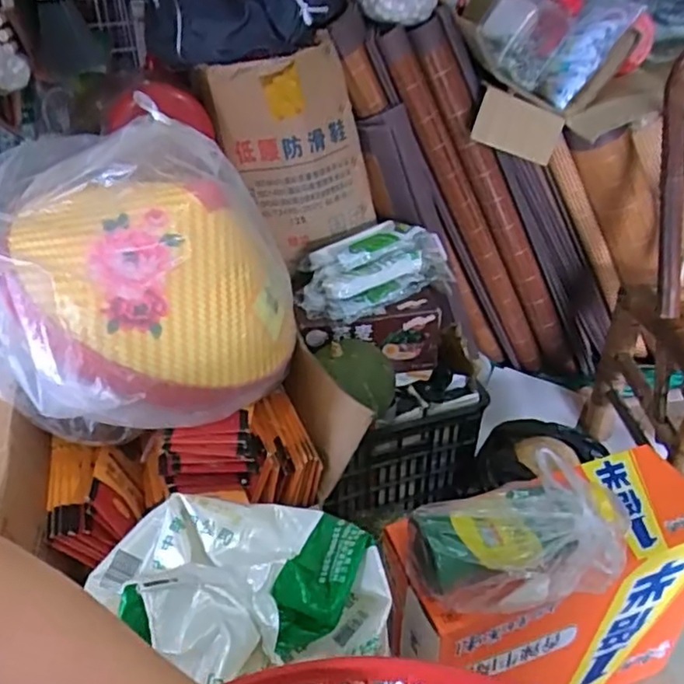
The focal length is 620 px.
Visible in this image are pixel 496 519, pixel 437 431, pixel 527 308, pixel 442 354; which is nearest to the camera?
pixel 496 519

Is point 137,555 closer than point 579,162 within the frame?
Yes

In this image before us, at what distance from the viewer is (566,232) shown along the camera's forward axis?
1.357 m

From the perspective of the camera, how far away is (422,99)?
119.7 cm

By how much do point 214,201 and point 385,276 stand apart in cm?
36.8

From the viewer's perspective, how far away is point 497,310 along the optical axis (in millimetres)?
1436

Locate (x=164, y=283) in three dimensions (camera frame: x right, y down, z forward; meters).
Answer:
(-0.218, -0.072, 0.755)

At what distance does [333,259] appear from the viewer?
1045 millimetres

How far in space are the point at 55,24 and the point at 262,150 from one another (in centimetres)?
35.8

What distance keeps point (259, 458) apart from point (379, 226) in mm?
515

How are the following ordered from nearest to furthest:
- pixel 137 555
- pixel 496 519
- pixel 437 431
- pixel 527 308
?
pixel 137 555
pixel 496 519
pixel 437 431
pixel 527 308

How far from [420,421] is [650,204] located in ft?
2.396

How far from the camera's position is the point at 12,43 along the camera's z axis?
0.867m

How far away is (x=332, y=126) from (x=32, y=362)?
0.634 m

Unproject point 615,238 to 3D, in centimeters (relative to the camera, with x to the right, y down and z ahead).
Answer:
(61.2, -23.3, 138.0)

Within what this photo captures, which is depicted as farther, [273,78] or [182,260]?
[273,78]

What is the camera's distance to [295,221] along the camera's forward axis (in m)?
1.133

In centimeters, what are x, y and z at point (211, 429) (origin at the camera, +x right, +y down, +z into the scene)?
(-16.8, 11.3, 79.4)

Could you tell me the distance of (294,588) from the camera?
22.73 inches

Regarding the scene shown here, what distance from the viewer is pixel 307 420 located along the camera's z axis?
36.02 inches

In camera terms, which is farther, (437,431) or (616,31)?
(616,31)

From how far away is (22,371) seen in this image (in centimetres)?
71.8

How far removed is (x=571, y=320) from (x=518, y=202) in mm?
353
